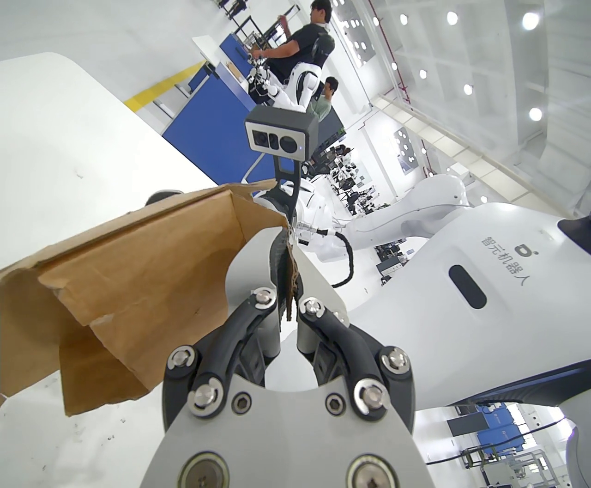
Camera distance of the spot at [506, 350], in centimetres? Reply in plain English.
24.3 cm from the camera.
Range to the spot at [279, 57], in centimetres? Reply in plain English.
Somewhere near 204.5 cm.
How far does the camera sit from the spot at [202, 109], in centimetres? Reply in plain English.
Somewhere near 97.9 cm.
how far away is the spot at [355, 382] from the camera in this shot
Report lengths in centimetres. Reply in plain English.
It's about 6.1 cm away.
Let me know the depth of the spot at [263, 283]. Report lengths in centimetres. Reply in plain English.
9.5 cm from the camera.
between the spot at [97, 40] and the spot at [268, 291] which is further from camera
Reply in plain English.
The more distant is the spot at [97, 40].
